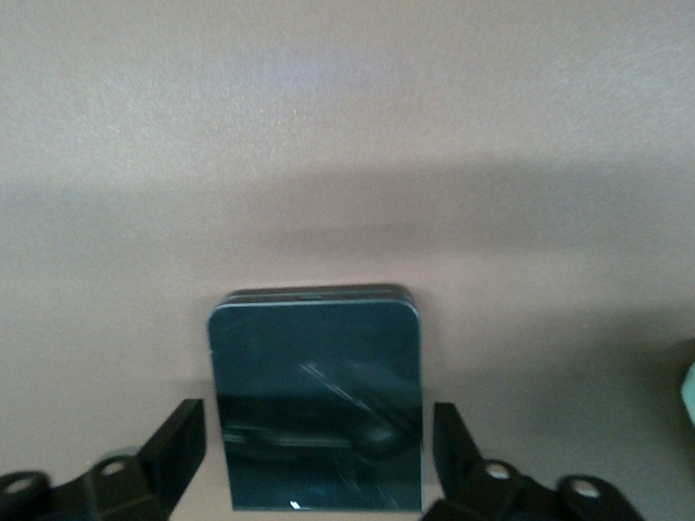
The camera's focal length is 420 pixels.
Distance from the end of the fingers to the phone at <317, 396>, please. Looks like 2.5 centimeters.
